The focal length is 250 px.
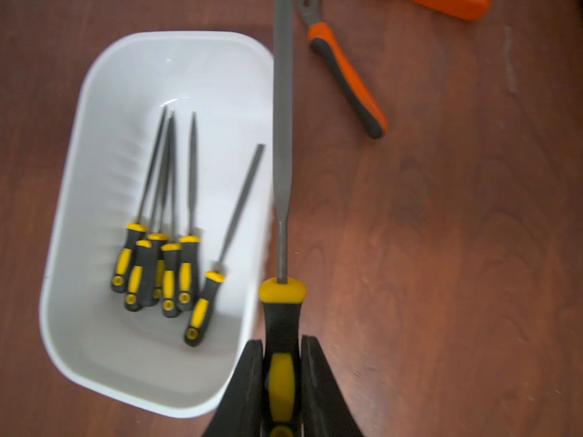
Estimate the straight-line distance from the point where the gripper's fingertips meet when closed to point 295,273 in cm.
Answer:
12.4

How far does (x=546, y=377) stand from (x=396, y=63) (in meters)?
0.26

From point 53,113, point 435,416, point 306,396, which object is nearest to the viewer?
point 306,396

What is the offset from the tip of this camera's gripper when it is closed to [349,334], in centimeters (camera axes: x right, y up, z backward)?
(5.0, -4.2, -11.3)

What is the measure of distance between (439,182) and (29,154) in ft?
1.46

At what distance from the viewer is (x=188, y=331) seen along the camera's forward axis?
0.22 m

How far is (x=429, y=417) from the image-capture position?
0.20 metres

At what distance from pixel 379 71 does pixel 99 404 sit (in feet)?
1.33

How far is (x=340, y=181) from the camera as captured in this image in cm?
22.1

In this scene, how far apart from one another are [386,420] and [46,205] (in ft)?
1.30

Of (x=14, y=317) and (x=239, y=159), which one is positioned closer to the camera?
(x=239, y=159)

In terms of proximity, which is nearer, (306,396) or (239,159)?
(306,396)

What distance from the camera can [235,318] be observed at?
0.22m

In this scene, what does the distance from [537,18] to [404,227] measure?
0.20 meters

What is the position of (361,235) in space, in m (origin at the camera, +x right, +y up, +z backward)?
(0.060, -0.014, -0.214)

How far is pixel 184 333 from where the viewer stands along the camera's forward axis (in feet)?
0.75

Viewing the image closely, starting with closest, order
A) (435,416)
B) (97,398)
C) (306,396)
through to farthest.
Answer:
(306,396), (435,416), (97,398)

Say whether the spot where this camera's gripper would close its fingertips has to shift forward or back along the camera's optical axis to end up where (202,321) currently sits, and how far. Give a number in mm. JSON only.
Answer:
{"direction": "forward", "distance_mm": 120}

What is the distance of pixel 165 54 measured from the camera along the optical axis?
0.20m

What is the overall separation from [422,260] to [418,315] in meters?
0.04

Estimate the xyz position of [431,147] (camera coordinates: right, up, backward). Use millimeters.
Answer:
(120, 57, -212)

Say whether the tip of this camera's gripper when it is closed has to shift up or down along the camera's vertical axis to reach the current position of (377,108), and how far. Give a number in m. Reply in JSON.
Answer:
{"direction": "up", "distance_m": 0.133}

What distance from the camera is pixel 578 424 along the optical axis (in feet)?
0.59

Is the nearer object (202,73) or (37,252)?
(202,73)

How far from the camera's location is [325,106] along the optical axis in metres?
0.23

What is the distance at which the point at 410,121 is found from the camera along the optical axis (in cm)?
21.7

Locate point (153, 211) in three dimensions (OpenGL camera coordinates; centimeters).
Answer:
(-13.9, 0.7, -24.5)
